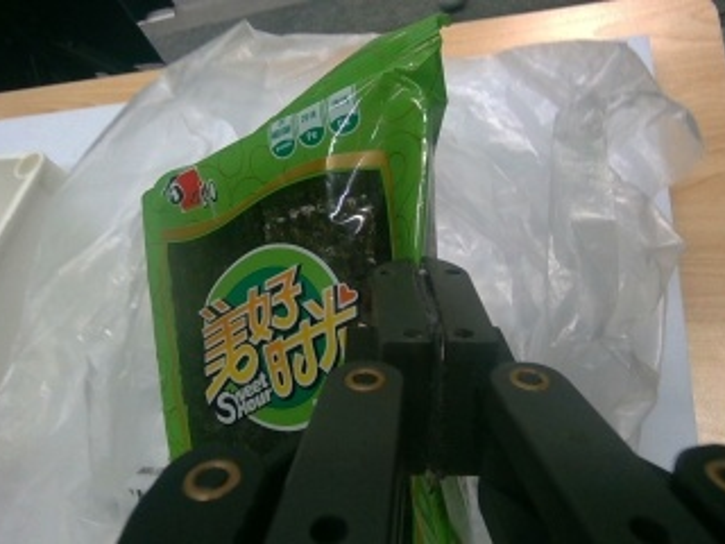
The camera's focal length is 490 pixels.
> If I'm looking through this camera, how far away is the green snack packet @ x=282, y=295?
0.136 m
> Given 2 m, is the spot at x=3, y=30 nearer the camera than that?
yes
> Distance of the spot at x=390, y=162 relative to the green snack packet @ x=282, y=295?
0.047 m
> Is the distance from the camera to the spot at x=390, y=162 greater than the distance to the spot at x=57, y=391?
no
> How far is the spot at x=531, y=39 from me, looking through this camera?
0.340 m
